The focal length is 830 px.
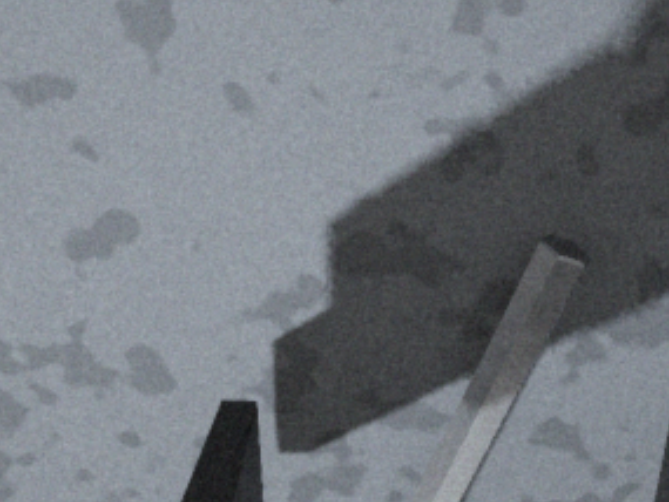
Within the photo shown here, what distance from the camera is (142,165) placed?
111 mm

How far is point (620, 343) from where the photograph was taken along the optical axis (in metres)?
0.121

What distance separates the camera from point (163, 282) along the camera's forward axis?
0.392 ft

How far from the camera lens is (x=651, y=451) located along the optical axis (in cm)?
13.1

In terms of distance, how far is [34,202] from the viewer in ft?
0.374

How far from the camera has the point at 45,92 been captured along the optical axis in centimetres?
10.6

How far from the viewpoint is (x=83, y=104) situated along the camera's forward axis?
0.350ft

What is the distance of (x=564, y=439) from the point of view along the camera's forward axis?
0.428 ft
